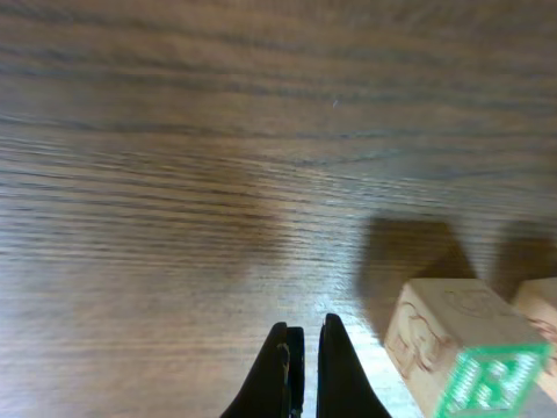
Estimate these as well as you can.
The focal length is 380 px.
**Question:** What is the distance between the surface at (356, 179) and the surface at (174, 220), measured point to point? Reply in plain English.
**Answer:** The surface at (356, 179) and the surface at (174, 220) sit about 5 centimeters from each other.

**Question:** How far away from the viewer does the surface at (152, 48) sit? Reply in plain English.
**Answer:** The surface at (152, 48) sits 8 centimeters from the camera.

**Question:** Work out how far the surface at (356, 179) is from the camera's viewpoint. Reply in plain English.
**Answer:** Seen from the camera, the surface at (356, 179) lies at a depth of 10 centimeters.

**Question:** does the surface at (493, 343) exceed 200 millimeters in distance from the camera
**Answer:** no

